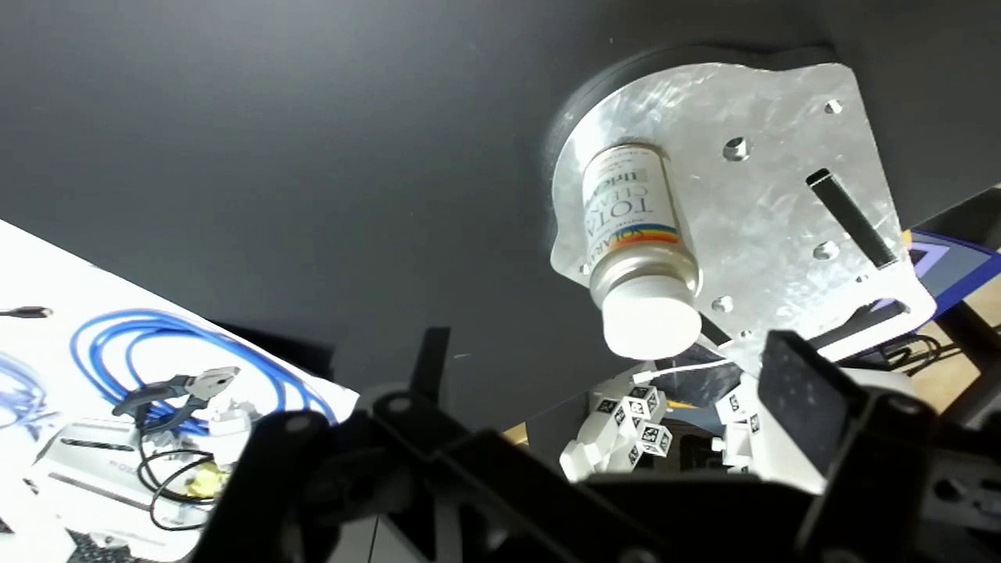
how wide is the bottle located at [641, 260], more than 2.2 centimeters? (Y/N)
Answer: Y.
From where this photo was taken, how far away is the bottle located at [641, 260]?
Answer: Seen from the camera, the bottle located at [641, 260] lies at a depth of 245 millimeters.
